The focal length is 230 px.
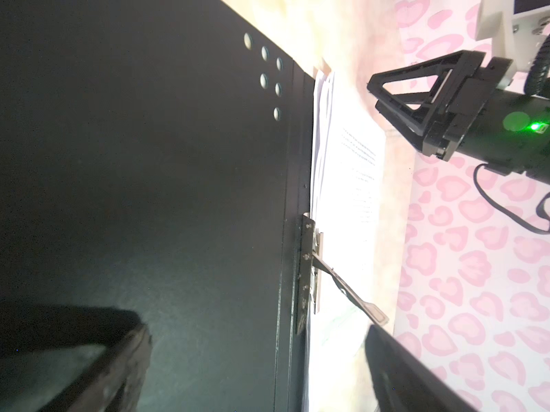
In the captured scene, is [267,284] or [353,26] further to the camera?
[353,26]

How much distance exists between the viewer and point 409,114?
0.234 meters

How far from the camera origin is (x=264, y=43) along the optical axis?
0.458 ft

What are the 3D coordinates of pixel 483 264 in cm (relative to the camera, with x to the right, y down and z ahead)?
(54.9, 14.4, 66.1)

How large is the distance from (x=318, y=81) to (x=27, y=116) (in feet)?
0.622

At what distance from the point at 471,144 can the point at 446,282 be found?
1.991ft

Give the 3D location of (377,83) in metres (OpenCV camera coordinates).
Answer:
(0.107, -0.121, 0.254)

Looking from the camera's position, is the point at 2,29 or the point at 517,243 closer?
the point at 2,29

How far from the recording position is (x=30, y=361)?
0.208ft

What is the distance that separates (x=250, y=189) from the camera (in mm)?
138

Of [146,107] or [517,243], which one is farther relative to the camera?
[517,243]

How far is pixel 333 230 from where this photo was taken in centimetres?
24.5

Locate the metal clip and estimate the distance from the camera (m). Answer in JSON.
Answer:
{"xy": [308, 272], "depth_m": 0.196}

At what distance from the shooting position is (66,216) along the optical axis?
6.8 cm

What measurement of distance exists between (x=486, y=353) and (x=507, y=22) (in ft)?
2.366

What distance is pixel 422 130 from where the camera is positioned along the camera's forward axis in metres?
0.226

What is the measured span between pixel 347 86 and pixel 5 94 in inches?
10.51

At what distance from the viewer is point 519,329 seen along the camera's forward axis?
0.608 m
